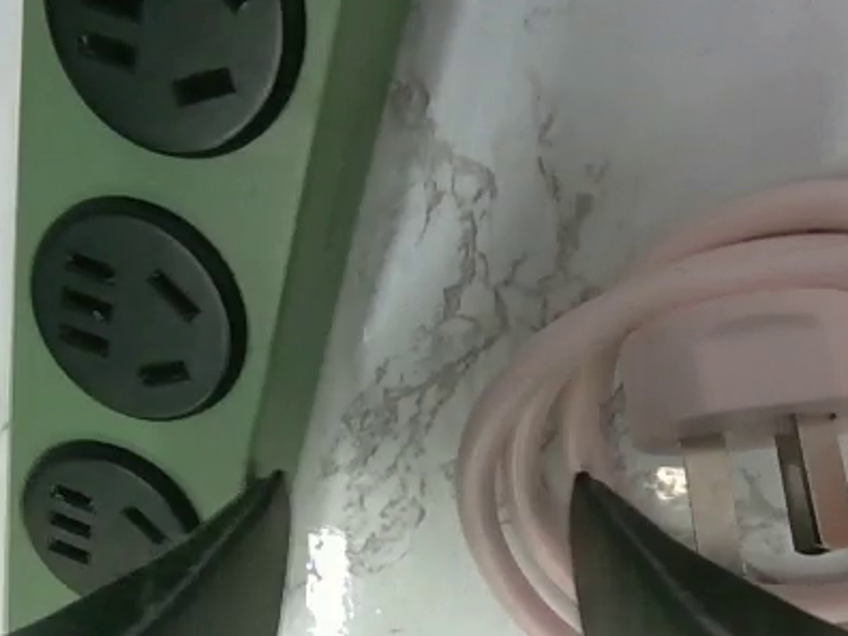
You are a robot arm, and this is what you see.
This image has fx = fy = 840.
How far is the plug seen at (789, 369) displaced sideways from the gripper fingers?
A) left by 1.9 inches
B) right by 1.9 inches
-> B
